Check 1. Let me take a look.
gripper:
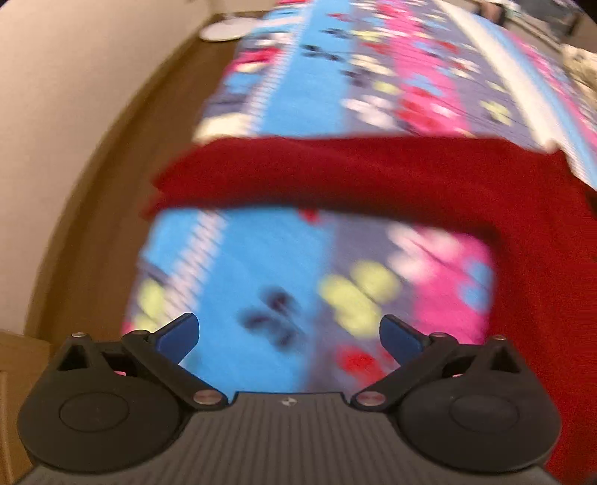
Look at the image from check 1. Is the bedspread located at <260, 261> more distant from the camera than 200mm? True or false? True.
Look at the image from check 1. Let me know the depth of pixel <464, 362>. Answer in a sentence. The camera is 79mm from pixel <464, 362>.
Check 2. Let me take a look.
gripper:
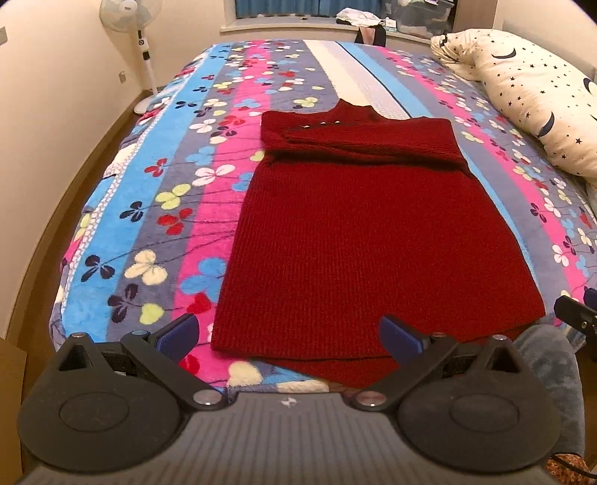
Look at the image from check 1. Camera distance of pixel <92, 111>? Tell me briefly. Estimated at 824mm.
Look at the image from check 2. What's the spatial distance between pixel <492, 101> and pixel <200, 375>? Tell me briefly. approx 1470mm
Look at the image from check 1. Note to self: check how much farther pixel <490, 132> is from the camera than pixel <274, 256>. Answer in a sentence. It's 103mm farther away.
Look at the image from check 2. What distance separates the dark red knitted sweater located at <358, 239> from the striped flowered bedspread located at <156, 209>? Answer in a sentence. I'd say 346mm.
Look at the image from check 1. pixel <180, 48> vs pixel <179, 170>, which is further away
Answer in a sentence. Pixel <180, 48> is further.
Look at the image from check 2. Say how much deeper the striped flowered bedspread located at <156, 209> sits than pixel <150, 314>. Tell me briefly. Approximately 110mm.
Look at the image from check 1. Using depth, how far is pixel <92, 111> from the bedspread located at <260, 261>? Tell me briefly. About 1121mm.
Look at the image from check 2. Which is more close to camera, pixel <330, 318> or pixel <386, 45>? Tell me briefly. Should be pixel <330, 318>.
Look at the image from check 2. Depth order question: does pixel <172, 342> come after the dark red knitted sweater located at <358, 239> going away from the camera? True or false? False.
